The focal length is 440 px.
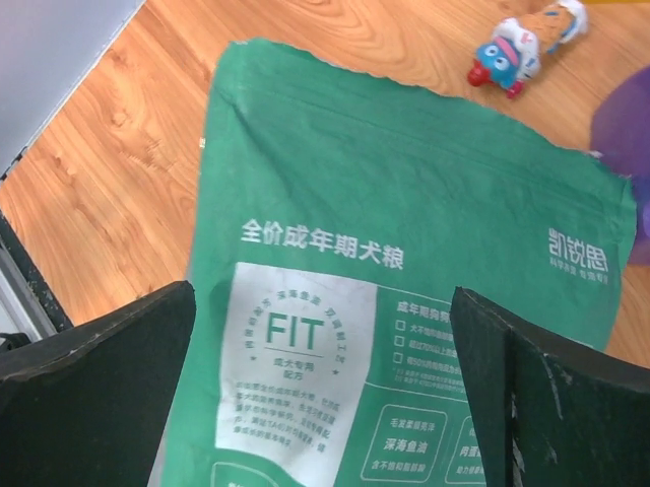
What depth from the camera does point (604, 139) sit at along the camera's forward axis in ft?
0.879

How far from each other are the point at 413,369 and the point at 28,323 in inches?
16.90

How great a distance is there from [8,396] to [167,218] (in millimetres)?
340

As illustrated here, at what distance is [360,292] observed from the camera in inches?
6.11

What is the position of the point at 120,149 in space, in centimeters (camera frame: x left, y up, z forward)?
(19.4, 8.9, 41.8)

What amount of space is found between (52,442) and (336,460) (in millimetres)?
98

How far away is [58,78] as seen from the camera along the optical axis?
1.565 feet

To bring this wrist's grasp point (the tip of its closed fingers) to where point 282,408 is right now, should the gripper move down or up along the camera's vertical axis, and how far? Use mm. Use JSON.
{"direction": "down", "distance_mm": 40}

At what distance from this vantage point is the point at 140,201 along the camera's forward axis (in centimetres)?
40.5

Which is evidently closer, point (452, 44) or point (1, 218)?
point (452, 44)

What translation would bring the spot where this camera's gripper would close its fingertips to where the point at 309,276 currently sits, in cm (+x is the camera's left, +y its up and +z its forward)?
(0.4, 0.6, 0.2)

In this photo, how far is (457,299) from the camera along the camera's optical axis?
139mm

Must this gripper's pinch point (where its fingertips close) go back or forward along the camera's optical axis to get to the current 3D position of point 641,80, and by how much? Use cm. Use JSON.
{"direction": "forward", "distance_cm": 7.4}

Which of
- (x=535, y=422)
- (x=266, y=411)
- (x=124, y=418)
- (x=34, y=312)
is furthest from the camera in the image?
(x=34, y=312)

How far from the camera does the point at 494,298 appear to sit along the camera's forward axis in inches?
6.72

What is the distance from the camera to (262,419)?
151mm

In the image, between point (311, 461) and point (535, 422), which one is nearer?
point (535, 422)

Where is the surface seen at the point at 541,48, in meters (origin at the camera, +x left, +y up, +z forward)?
(-0.139, 0.125, 0.272)

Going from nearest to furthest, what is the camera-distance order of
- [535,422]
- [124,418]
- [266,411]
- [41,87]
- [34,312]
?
[535,422]
[124,418]
[266,411]
[34,312]
[41,87]

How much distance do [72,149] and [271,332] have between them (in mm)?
391

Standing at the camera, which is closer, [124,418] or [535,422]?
[535,422]

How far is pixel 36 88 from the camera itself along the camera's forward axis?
0.476 meters

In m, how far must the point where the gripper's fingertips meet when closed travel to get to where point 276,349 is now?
0.024

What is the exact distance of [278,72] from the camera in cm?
15.7

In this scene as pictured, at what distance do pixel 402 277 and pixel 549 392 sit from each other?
0.084 meters

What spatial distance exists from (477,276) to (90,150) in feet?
1.321

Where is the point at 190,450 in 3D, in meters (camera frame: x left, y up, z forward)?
(0.048, -0.075, 0.158)
